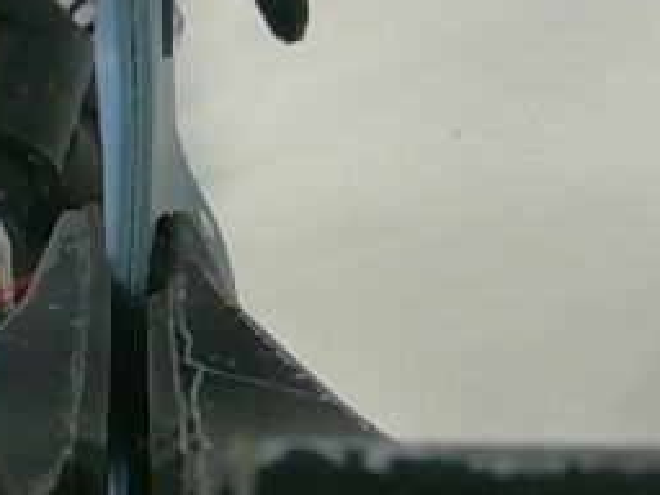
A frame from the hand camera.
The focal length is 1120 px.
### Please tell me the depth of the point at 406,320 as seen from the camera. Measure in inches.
approx. 20.3 in

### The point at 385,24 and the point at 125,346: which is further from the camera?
the point at 385,24

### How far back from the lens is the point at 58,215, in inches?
approx. 20.7 in

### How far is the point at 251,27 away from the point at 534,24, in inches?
approx. 5.9 in

